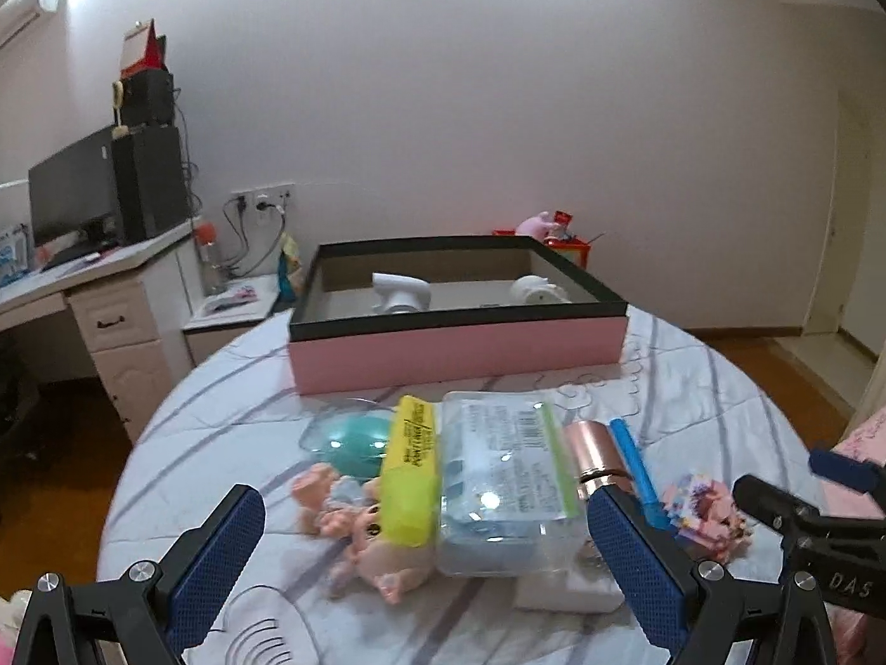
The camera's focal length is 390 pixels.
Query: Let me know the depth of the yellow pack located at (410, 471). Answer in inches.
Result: 6.4
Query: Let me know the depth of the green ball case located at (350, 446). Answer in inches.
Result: 8.0
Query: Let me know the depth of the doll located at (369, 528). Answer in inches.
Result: 6.3
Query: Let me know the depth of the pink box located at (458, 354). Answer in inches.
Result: 11.7
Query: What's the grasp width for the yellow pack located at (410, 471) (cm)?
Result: 2.5
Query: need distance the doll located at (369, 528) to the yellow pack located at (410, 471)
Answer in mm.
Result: 32
